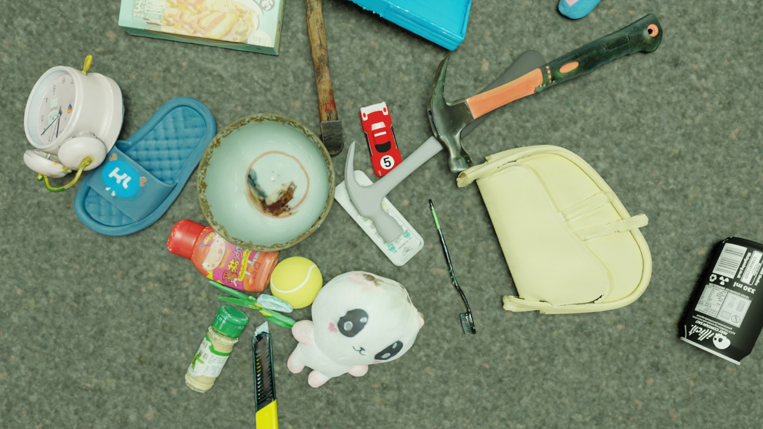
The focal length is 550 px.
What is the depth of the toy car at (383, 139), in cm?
70.5
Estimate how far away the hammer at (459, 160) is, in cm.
69.1
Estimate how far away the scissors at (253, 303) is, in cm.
68.3
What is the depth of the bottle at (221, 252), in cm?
69.6
